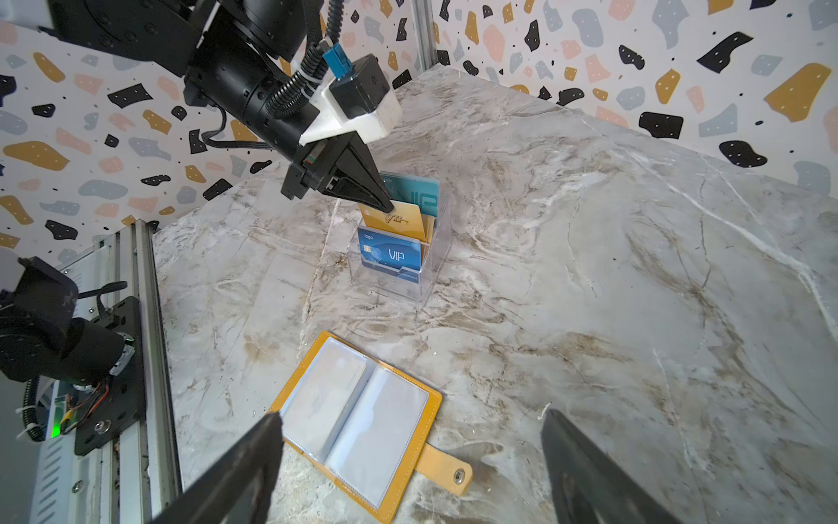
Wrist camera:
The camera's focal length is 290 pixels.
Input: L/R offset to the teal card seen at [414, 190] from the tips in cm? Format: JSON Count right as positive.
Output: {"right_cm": 0.6}
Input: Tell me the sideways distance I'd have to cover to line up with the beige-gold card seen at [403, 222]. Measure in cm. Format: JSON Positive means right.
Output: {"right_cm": -0.8}
